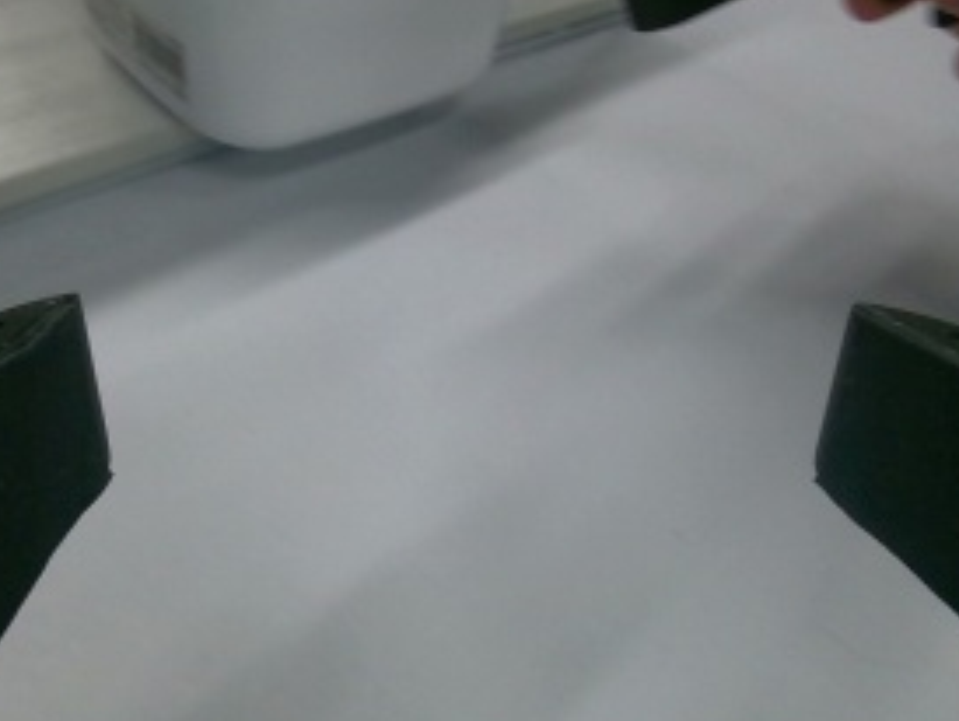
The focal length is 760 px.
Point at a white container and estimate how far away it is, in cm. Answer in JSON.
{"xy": [292, 29], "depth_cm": 19.6}
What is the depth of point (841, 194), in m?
0.287
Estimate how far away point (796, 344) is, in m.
0.225
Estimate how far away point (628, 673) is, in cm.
15.1
